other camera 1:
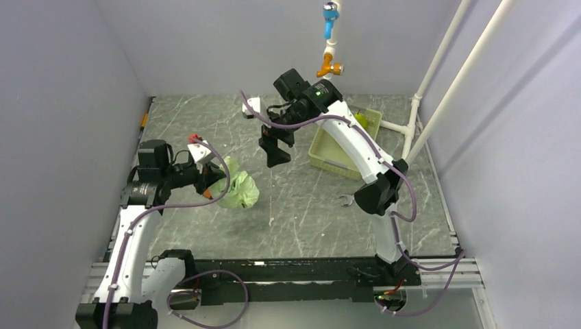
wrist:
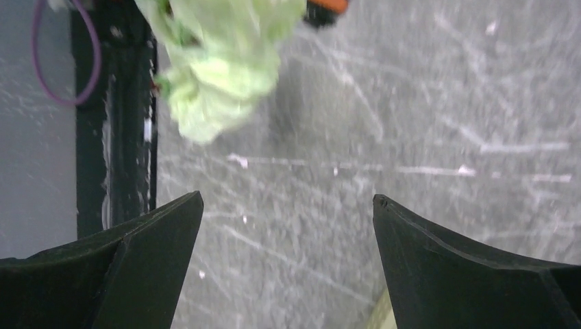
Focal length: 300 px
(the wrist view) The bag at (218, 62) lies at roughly 18.8 centimetres from the camera.
